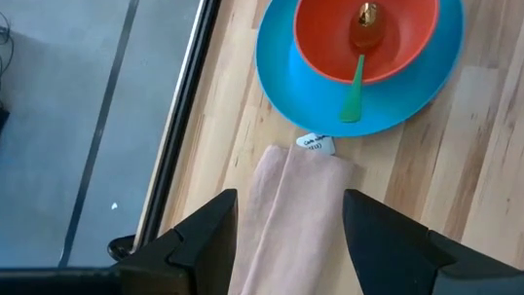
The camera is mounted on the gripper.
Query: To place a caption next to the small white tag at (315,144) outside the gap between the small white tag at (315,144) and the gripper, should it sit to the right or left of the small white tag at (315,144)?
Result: right
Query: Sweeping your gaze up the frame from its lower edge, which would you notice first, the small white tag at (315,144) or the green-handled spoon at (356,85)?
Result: the small white tag
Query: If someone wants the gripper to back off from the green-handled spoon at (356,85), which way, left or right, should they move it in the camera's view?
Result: left
